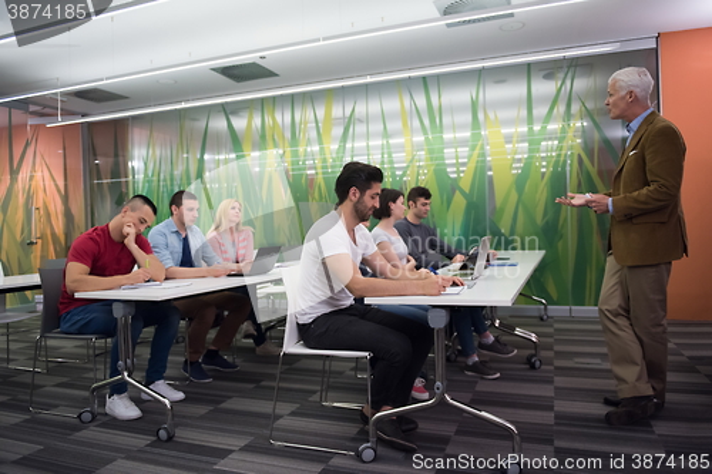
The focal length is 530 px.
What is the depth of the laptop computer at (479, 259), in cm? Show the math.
Endpoints: (488, 236), (471, 288)
Actual span ≈ 29.8 cm
Span in pixels = sqrt((488 - 471)^2 + (288 - 236)^2) = 55 px
Distance = focal length * actual span / span in pixels = 530 * 29.8 / 55 = 287.2 cm
